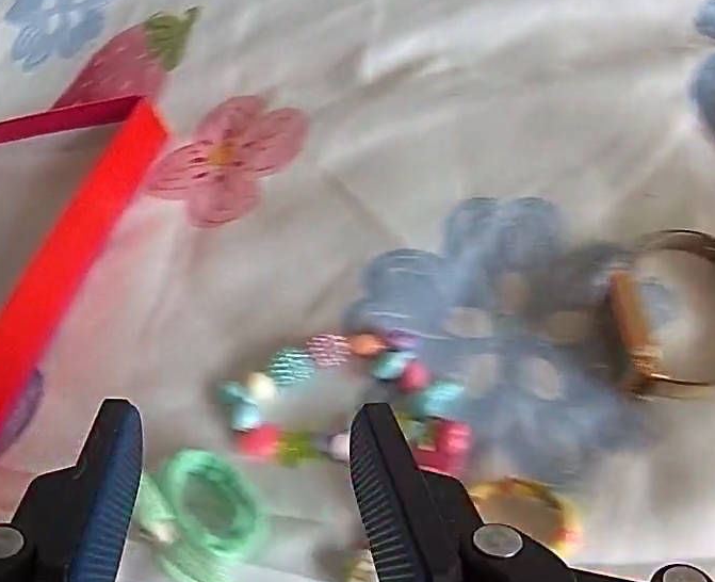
Operator: How far off is the surface at (352, 217) from whoever took this picture?
A: 12.3 cm B: 8.5 cm C: 25.5 cm D: 17.7 cm
Robot: C
Operator: Report the depth value at the surface at (238, 415).
A: 21.1 cm B: 14.2 cm C: 9.5 cm
Robot: A
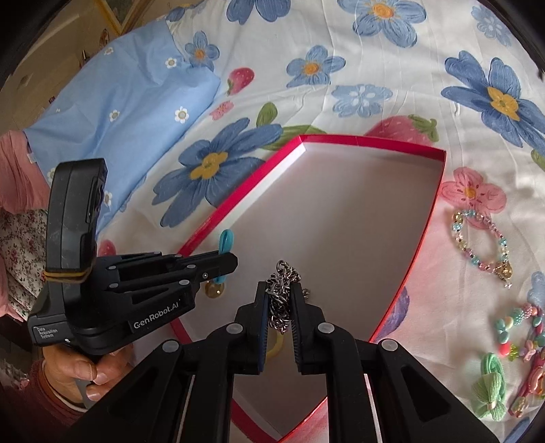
Operator: How far off is the surface at (323, 370) from whoever took this picture?
A: 3.8 cm B: 6.2 cm C: 10.1 cm
Robot: B
Operator: Report the depth value at the surface at (235, 220).
A: 12.4 cm B: 26.0 cm C: 5.9 cm
Robot: B
